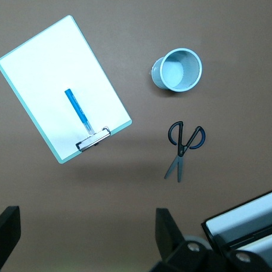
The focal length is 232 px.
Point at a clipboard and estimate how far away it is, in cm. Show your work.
Position in the image: (62, 86)
Endpoints: (32, 37), (93, 142)
Apparent span = sqrt((93 - 32)**2 + (142 - 37)**2) = 121 px
Actual span ~ 30.3 cm
Depth = focal length * actual span / apparent span = 232 * 30.3 / 121 = 58.1 cm
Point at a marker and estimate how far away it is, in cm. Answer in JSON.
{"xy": [79, 111], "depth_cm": 57.8}
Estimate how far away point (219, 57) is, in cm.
57.6
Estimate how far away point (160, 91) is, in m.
0.588
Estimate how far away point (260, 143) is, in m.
0.608
